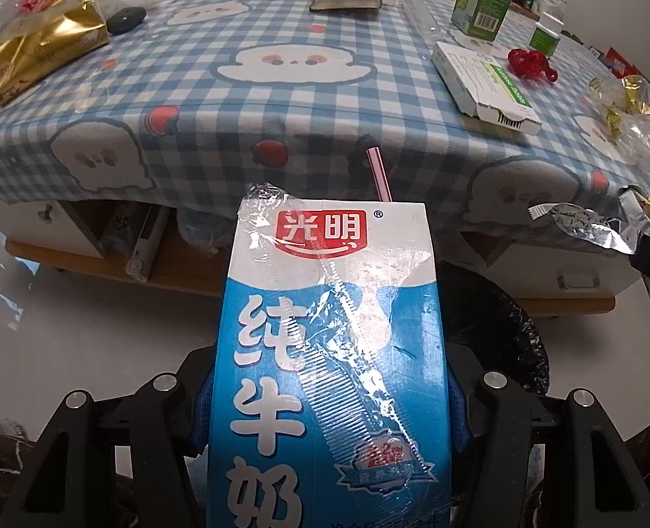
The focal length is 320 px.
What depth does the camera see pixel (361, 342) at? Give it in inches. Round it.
Pixel (361, 342) sits about 3 in away.
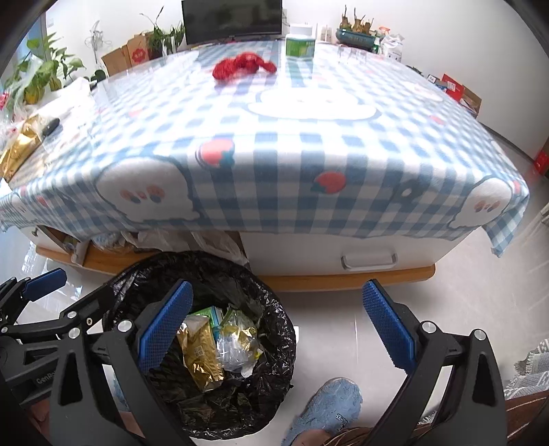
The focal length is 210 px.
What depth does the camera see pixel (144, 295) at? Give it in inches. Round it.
Pixel (144, 295) sits about 11 in away.
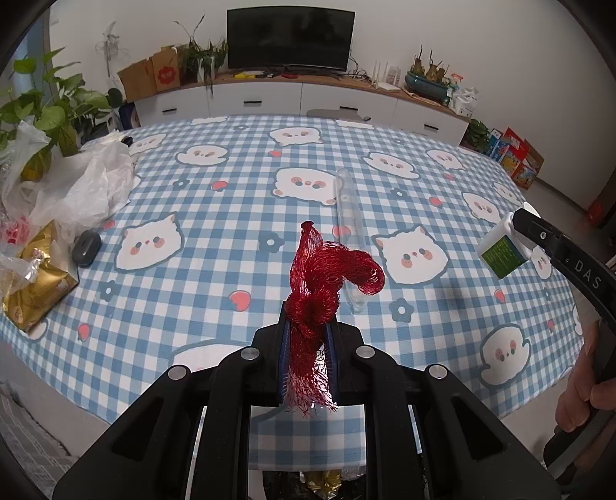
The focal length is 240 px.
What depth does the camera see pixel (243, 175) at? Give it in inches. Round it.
Pixel (243, 175) sits about 13 in away.
